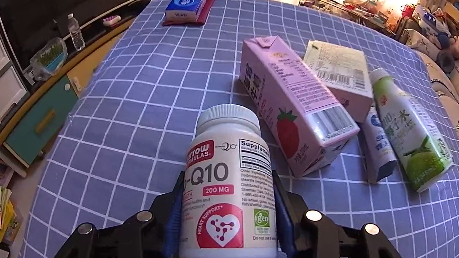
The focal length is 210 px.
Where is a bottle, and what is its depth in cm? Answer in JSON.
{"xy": [228, 206], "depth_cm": 7.8}
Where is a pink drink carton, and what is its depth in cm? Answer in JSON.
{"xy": [311, 127], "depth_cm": 11.4}
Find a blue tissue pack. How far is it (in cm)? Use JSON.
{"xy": [186, 7], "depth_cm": 27.0}
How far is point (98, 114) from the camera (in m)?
0.167
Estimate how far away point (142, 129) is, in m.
0.162
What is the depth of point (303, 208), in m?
0.083
